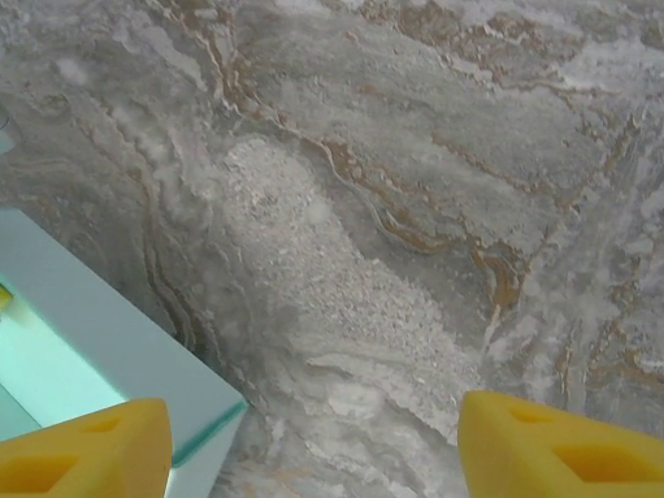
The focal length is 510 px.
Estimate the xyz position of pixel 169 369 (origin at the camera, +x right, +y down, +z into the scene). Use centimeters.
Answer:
(-5.9, 4.4, 18.4)

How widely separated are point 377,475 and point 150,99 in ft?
0.80

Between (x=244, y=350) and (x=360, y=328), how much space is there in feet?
0.19

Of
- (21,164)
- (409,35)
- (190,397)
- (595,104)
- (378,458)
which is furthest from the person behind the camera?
(21,164)

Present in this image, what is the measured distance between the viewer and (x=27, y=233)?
219mm

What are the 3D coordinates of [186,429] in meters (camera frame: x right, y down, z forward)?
(-0.048, 0.059, 0.167)

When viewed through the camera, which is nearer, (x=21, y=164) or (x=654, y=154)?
(x=654, y=154)

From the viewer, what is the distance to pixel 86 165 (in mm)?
297

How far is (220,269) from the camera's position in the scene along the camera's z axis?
26.2 cm

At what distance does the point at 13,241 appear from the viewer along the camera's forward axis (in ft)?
0.70

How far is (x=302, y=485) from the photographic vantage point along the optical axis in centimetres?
22.5

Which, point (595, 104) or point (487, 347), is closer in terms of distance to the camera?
point (487, 347)

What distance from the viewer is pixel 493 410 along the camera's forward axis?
0.08 m

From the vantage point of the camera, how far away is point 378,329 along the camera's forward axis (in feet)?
0.78

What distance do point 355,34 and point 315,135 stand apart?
0.222 feet

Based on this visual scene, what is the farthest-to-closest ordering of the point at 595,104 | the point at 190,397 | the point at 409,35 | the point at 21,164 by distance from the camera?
the point at 21,164
the point at 409,35
the point at 595,104
the point at 190,397

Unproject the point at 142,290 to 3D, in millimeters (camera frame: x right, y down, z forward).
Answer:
(-101, 22, 266)

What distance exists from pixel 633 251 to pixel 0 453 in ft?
0.79

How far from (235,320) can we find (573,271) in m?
0.16

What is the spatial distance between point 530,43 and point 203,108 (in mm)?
184

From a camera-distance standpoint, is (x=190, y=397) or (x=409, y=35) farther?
(x=409, y=35)

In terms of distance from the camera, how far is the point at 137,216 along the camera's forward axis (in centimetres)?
28.0

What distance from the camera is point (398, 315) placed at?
0.24 meters
